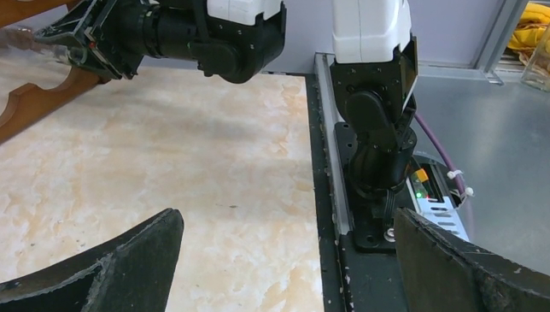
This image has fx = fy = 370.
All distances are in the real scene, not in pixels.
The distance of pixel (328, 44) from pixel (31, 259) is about 53 centimeters.
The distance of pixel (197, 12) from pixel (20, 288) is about 34 centimeters.
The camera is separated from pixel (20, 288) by 7 centimeters.
